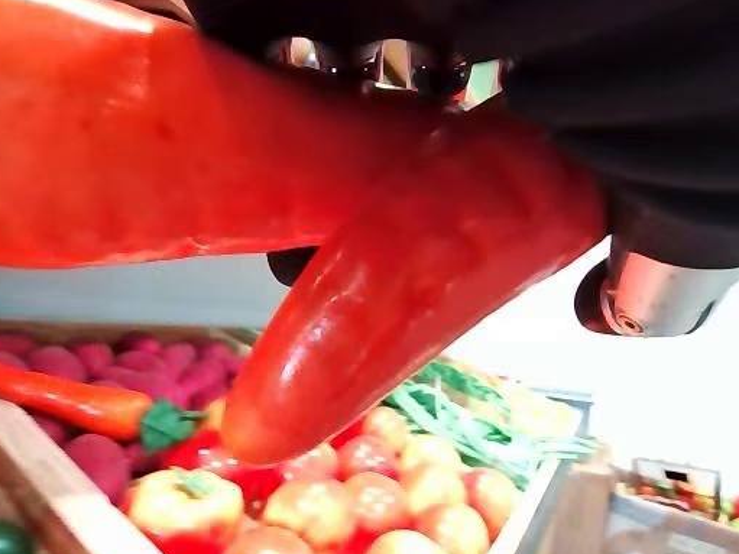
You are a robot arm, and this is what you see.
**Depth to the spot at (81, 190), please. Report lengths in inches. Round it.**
Around 3 inches

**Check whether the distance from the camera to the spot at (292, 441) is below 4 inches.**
Yes

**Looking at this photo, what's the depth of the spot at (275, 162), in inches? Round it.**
Around 3 inches

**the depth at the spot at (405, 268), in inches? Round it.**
Around 3 inches

